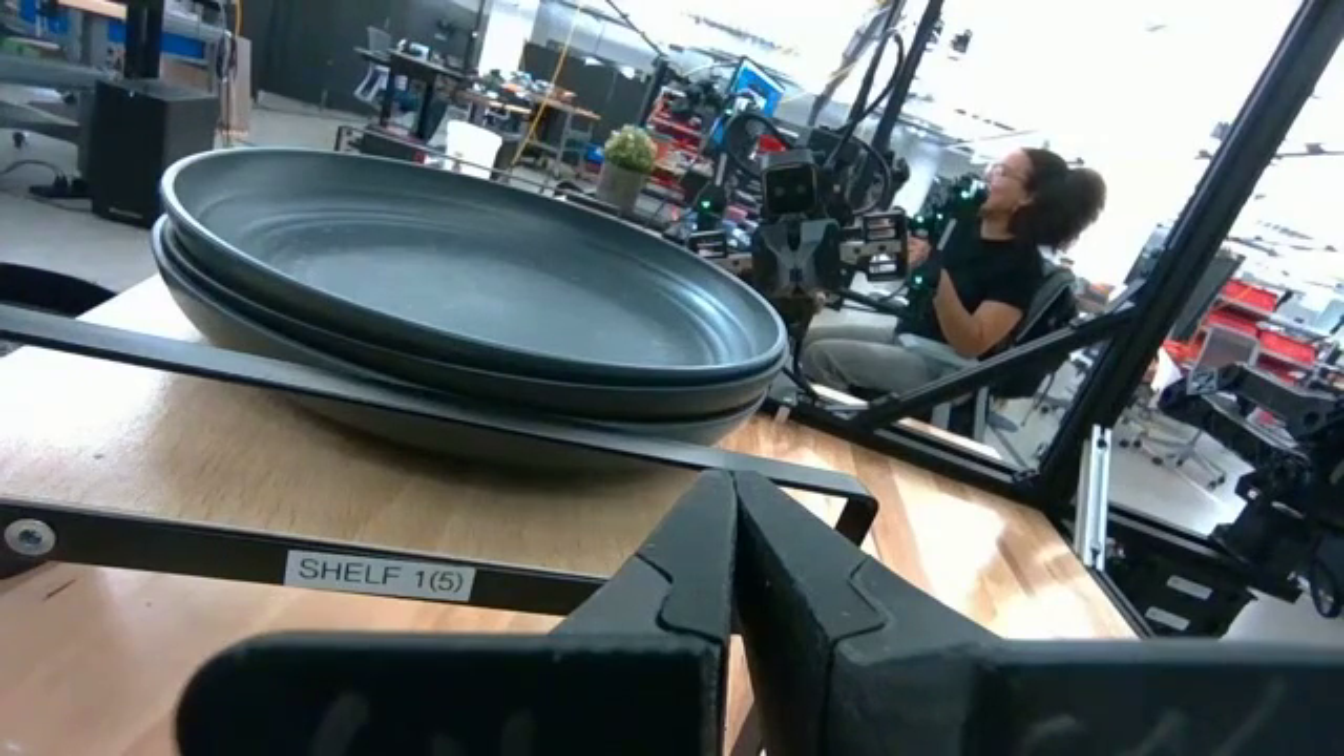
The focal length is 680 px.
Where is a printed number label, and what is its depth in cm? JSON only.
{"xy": [381, 572], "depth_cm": 14.2}
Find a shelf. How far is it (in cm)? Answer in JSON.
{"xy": [148, 429], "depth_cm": 15.5}
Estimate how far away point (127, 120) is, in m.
3.070
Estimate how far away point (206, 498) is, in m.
0.140
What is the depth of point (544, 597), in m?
0.156
